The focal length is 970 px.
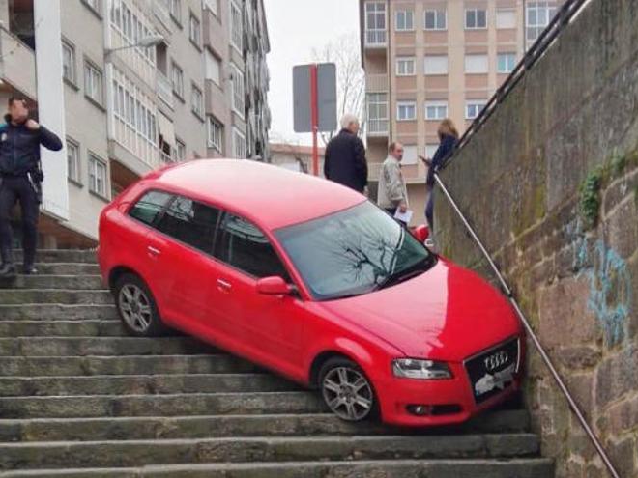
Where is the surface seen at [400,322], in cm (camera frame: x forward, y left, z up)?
(742, -62, -63)

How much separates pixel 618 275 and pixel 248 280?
137 inches

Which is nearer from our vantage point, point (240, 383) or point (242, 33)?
point (240, 383)

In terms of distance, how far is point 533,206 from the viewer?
24.6 feet

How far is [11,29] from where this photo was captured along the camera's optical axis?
2708 centimetres

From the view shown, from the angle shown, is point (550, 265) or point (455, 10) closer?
point (550, 265)

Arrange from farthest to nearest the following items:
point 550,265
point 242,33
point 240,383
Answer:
point 242,33
point 240,383
point 550,265

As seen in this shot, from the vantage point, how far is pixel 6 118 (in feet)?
34.3

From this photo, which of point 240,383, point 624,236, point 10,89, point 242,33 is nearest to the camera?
point 624,236

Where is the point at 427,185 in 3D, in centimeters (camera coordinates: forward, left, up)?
(1275, -142, 70)

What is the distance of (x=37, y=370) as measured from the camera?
8696 mm

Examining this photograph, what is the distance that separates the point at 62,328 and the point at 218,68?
3667 cm

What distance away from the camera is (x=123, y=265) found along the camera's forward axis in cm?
920

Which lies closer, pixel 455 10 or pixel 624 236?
pixel 624 236

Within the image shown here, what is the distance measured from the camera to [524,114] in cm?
773

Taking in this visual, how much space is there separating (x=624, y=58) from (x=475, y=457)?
321cm

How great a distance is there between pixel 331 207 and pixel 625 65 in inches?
150

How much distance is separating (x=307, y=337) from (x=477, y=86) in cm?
5054

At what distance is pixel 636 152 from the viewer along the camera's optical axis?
5376mm

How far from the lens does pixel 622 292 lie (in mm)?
5622

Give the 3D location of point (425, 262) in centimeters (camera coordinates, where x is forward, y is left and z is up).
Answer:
(860, -94, -21)

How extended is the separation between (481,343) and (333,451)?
1387 millimetres

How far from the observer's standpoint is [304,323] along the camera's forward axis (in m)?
7.73
